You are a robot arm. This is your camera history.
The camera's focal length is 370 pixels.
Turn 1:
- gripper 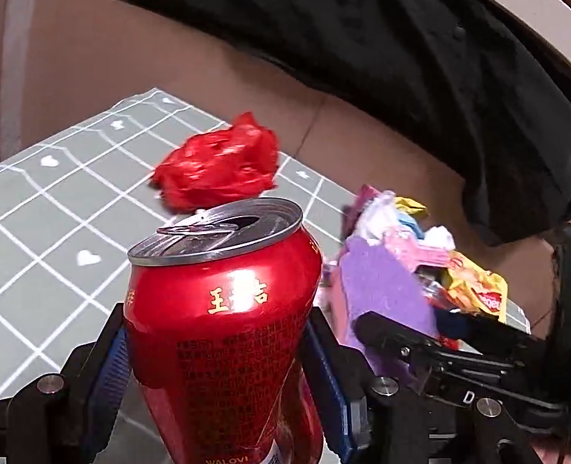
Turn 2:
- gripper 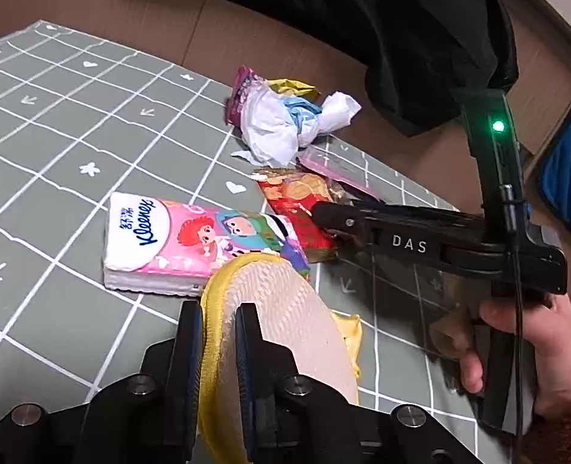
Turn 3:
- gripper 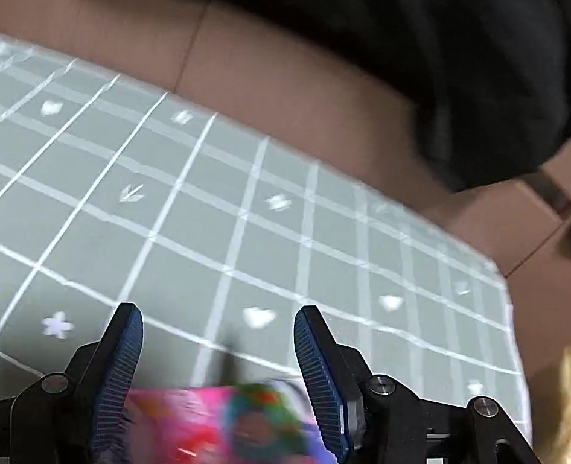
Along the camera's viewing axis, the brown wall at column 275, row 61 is 27.7 centimetres out.
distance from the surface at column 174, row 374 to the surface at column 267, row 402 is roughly 4.5 centimetres
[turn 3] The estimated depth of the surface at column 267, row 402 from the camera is 14.4 centimetres.
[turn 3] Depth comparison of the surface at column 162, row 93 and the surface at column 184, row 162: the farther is the surface at column 162, row 93.
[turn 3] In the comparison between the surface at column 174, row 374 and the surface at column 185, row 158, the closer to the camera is the surface at column 174, row 374.
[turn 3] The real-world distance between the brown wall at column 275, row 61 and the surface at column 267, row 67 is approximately 0.9 centimetres.
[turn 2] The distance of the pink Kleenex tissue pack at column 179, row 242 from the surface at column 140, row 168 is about 9.2 centimetres.
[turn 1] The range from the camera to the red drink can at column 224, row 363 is 8.0 centimetres.
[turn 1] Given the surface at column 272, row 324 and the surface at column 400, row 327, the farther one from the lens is the surface at column 400, row 327.
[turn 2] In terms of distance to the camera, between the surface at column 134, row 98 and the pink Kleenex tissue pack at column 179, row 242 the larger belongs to the surface at column 134, row 98.
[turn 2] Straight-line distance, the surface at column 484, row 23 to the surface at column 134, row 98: 35.5 centimetres.
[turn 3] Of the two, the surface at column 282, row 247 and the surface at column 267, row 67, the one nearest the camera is the surface at column 282, row 247.
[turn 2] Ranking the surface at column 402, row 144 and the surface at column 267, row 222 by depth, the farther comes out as the surface at column 402, row 144.
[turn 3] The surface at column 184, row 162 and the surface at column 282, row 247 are 9.1 centimetres apart.
